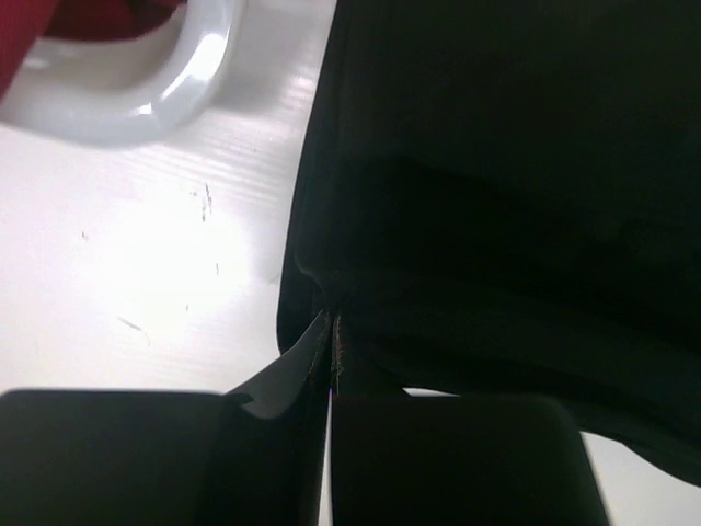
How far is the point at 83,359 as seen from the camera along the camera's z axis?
26.7 centimetres

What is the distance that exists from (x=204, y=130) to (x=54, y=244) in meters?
0.109

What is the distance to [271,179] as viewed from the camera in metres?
0.221

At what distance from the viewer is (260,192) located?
0.735 ft

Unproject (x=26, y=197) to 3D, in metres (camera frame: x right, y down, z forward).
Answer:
(-0.170, -0.036, 0.223)

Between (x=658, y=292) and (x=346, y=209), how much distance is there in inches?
7.13

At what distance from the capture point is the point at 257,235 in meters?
0.234

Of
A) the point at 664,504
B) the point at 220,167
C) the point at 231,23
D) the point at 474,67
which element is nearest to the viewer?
the point at 231,23

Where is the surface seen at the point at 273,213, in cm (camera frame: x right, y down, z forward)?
(-4.1, -2.9, 22.9)

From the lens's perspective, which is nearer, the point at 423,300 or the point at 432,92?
the point at 432,92

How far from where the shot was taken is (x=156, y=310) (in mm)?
253

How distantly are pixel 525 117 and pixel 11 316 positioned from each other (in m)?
0.306

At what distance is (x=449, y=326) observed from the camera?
230 mm

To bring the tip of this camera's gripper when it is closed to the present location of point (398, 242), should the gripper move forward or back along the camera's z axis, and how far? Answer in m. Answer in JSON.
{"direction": "forward", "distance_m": 0.071}

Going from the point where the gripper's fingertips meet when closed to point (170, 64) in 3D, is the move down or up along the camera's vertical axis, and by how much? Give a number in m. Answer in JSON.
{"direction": "up", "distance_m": 0.067}

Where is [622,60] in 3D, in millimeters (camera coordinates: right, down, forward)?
(123, -93, 193)

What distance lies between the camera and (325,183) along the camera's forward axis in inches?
8.34

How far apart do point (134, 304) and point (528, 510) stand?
262 millimetres

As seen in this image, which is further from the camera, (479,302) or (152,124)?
(479,302)

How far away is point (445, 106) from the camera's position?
0.201 m

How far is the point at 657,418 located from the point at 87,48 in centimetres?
32.2

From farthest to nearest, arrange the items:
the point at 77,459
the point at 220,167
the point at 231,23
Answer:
1. the point at 220,167
2. the point at 231,23
3. the point at 77,459

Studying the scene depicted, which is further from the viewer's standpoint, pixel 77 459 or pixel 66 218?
pixel 66 218

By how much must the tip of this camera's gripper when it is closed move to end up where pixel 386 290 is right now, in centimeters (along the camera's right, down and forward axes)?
(2.5, -0.4, 7.5)

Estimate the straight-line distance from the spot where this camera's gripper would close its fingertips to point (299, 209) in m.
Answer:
0.089

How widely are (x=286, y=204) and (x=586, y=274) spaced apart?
0.167 metres

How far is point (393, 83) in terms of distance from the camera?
198 mm
